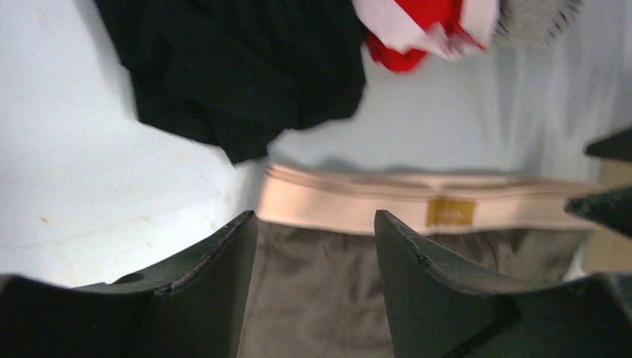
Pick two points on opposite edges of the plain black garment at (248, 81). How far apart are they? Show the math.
True span ≈ 12.5 cm
Endpoints: (132, 81), (364, 81)
Span in pixels = 364 − 132 = 232 px
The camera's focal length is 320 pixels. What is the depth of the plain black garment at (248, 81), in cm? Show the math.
Distance from the camera = focal length × true span / span in pixels = 320 × 12.5 / 232 = 17.2 cm
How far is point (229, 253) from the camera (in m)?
0.101
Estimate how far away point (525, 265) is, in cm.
32.0
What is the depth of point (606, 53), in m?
0.307
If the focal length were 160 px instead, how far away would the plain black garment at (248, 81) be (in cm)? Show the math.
Distance from the camera = focal length × true span / span in pixels = 160 × 12.5 / 232 = 8.6 cm
